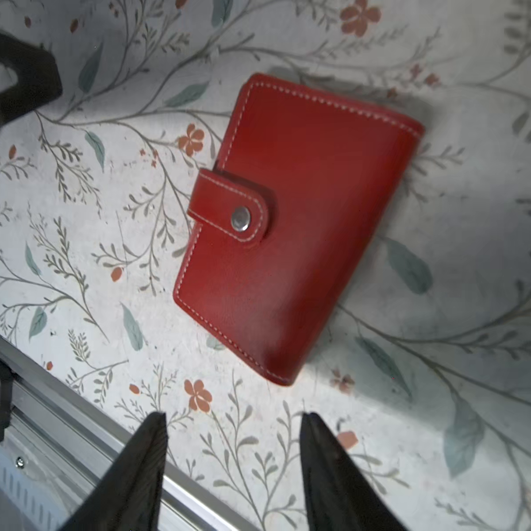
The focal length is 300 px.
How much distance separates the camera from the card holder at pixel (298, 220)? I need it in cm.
approx. 11.1 cm

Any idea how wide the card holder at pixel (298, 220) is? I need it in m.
approx. 0.075 m

